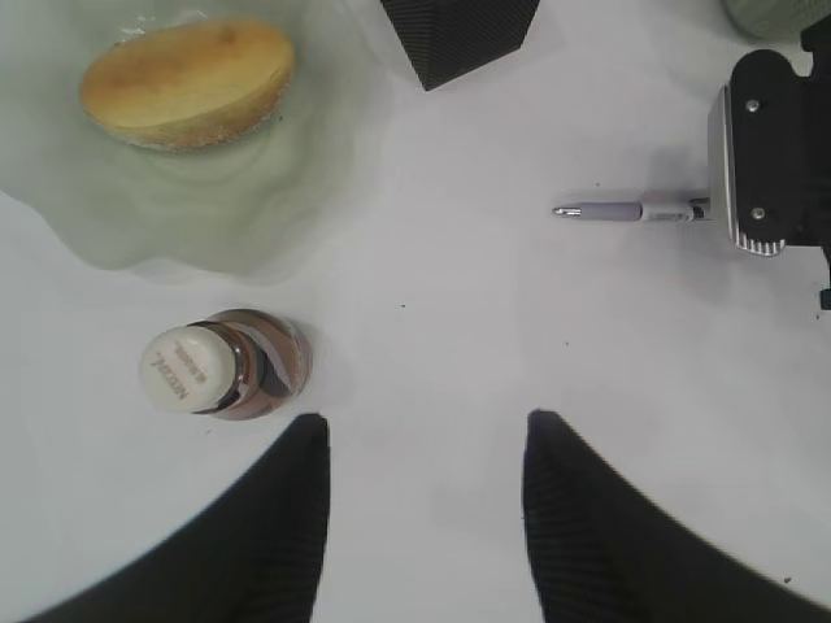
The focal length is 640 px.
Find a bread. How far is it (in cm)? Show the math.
Position in the image: (188, 81)
Edge pixels: (83, 104), (292, 69)
Span in pixels = √((292 - 83)² + (104 - 69)²) = 212 px
Physical span ≈ 11.3 cm
Distance = focal length × physical span / span in pixels = 640 × 11.3 / 212 = 34.1 cm
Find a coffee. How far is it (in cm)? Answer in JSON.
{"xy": [222, 367], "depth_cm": 24.5}
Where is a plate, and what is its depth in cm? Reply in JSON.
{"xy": [196, 195], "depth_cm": 40.1}
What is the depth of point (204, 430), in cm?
39.3
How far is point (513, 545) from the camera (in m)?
0.395
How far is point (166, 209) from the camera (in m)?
0.397
